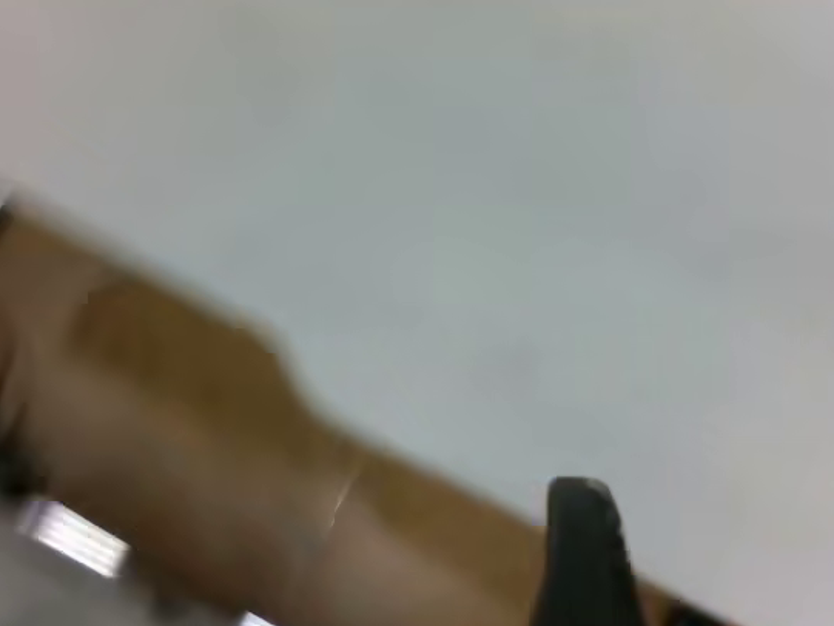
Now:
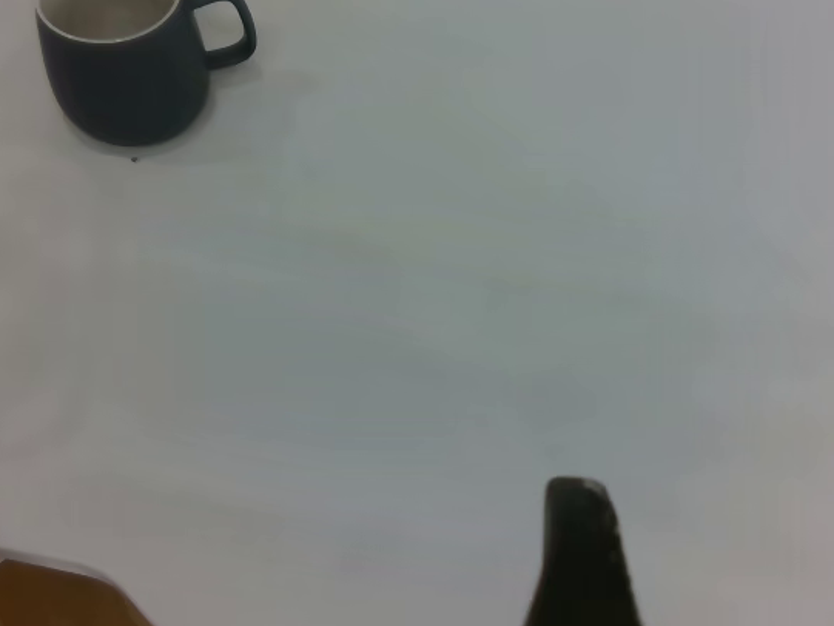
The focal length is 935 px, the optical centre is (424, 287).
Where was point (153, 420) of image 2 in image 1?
[337, 199]
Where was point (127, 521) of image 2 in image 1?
[300, 288]
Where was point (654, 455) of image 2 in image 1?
[813, 351]
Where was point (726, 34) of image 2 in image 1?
out of view
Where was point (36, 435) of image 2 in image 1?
[232, 188]
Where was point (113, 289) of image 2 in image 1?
[321, 58]
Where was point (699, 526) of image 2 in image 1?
out of view
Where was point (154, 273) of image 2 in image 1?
[362, 50]
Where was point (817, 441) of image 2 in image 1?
out of view
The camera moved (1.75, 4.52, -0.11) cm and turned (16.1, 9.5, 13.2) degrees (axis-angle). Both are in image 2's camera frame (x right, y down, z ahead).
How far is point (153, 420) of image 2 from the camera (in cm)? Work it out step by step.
Match in image 1: (337, 199)
Lens distortion: small
Corrected for the turn = (337, 199) rotated by (-16.1, -9.5, -13.2) degrees = (187, 506)
Parallax in y = 506 - 420 = 86 px
Pixels from centre = 506 - 287 = 219 px
Depth = (focal length × move down - pixels from centre × move ahead) / parallax = (935 × 4.52 - 219 × (-0.11)) / 86 = (4226.2 - (-24.09)) / 86 = 4250.29 / 86 = 49.4 cm
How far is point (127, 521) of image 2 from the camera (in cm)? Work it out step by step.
Match in image 1: (300, 288)
Lens distortion: small
Corrected for the turn = (300, 288) rotated by (-16.1, -9.5, -13.2) degrees = (164, 612)
Parallax in y = 612 - 521 = 91 px
Pixels from centre = 612 - 287 = 325 px
Depth = (focal length × move down - pixels from centre × move ahead) / parallax = (935 × 4.52 - 325 × (-0.11)) / 91 = (4226.2 - (-35.75)) / 91 = 4261.95 / 91 = 46.8 cm
